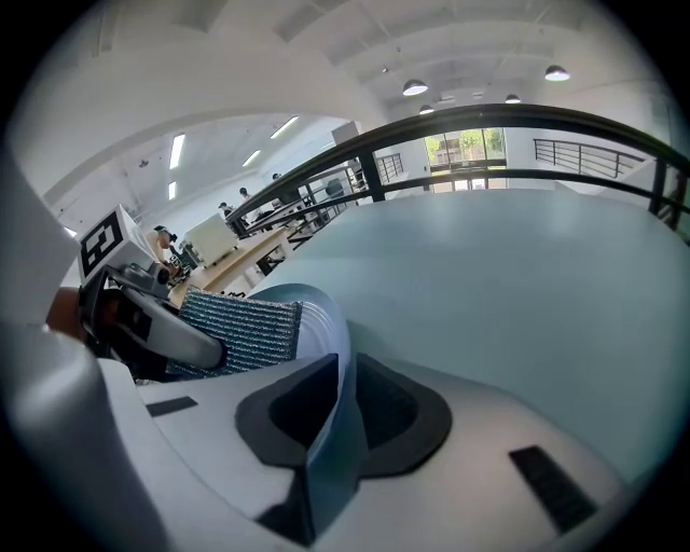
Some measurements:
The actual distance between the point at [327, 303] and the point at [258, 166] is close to 772.1 cm.
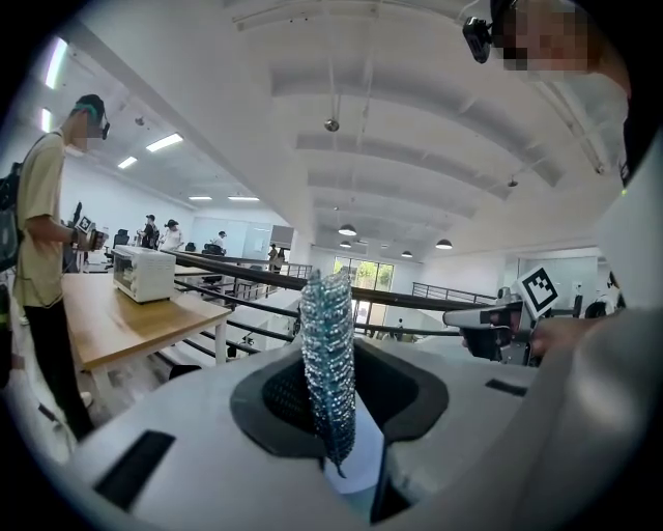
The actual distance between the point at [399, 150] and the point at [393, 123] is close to 80.2 cm.
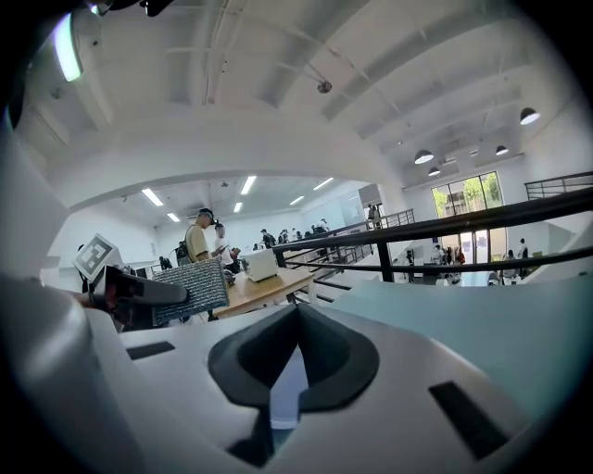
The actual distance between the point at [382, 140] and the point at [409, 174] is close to 270.4 cm.
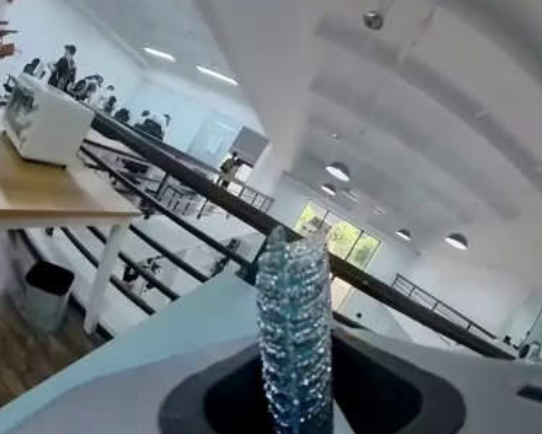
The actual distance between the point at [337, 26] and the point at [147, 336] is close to 418.1 cm.
